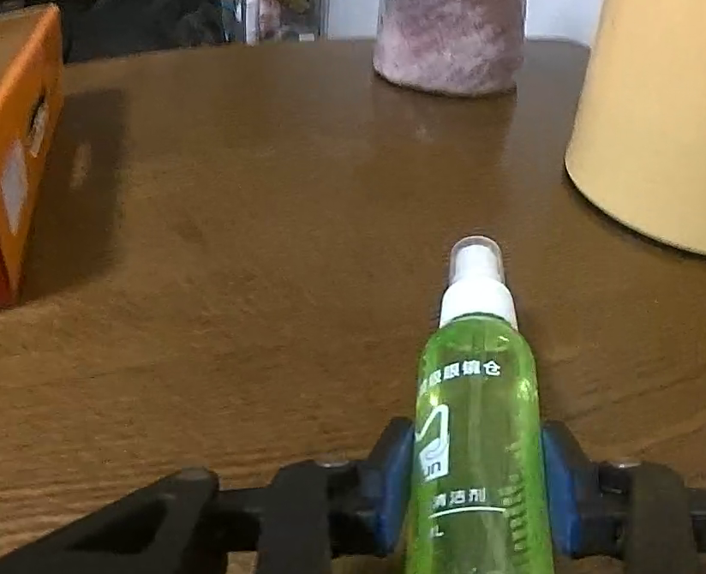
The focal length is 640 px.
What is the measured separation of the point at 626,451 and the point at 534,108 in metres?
0.287

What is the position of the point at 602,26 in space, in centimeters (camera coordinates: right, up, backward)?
(11.9, 13.0, -28.1)

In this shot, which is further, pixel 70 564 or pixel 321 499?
pixel 321 499

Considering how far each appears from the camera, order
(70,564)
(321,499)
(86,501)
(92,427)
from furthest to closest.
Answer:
(92,427)
(86,501)
(321,499)
(70,564)

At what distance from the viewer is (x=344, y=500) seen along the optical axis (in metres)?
0.102

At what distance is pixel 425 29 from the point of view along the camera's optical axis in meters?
0.398

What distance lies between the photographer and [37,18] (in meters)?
0.359

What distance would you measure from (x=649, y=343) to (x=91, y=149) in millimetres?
310

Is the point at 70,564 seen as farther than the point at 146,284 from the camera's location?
No

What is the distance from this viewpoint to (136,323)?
0.767 feet

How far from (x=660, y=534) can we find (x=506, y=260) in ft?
0.674

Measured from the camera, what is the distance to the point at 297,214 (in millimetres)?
295

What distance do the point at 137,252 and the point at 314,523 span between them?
8.25 inches

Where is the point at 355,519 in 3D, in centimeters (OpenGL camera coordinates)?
(-0.1, -3.7, -9.8)

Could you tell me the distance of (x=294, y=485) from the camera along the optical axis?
3.81 inches

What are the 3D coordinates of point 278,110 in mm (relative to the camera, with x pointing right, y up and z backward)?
(-49, 109, -391)

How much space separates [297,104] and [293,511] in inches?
13.60

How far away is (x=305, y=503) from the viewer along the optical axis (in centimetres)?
9.0

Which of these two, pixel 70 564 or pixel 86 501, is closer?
pixel 70 564

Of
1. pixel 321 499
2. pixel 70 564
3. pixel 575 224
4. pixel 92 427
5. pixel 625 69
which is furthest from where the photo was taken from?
pixel 575 224

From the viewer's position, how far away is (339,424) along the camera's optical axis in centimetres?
20.0

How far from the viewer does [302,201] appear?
30.5cm
